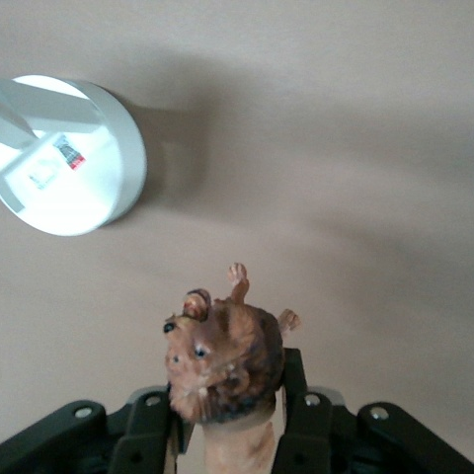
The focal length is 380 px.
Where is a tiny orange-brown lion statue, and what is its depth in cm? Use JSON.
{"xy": [226, 353], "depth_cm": 10.4}
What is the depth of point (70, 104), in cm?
23.6
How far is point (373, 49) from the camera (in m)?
0.255
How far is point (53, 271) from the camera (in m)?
0.356
